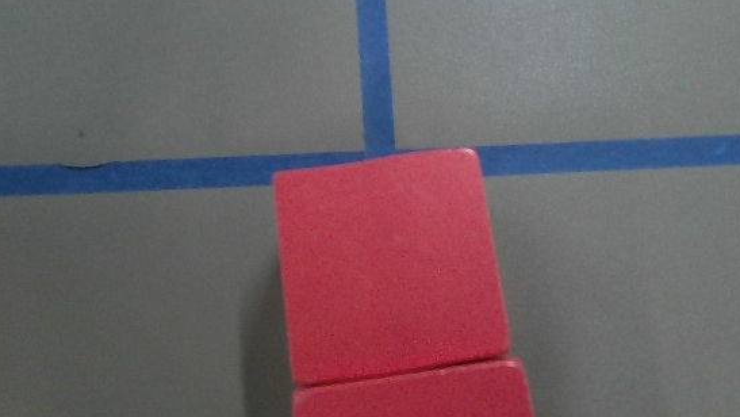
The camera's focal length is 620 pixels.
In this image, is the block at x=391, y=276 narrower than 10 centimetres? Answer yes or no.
Yes.
